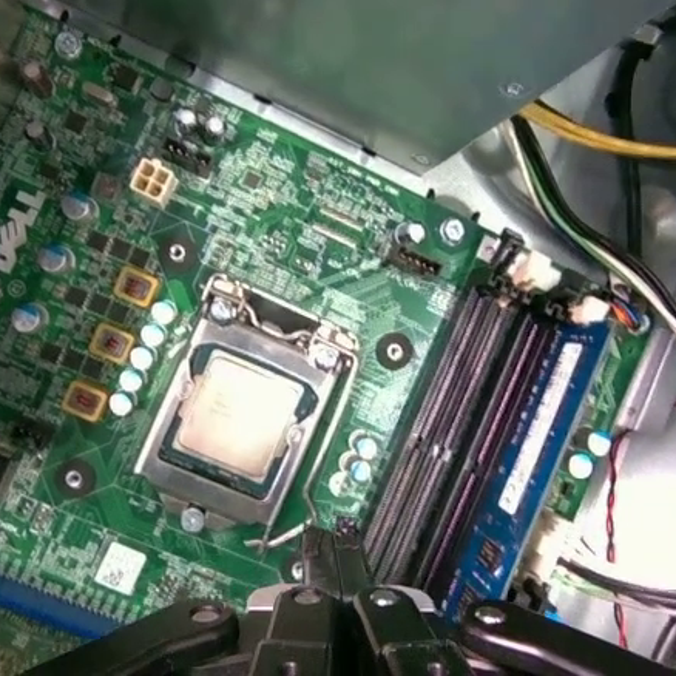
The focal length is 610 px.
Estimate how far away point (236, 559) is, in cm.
19.0
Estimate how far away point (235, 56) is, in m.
0.179
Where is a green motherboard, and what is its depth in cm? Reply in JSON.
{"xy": [284, 190], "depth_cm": 19.4}
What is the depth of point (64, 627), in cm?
17.3
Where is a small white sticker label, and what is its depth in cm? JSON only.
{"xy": [116, 568], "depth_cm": 18.5}
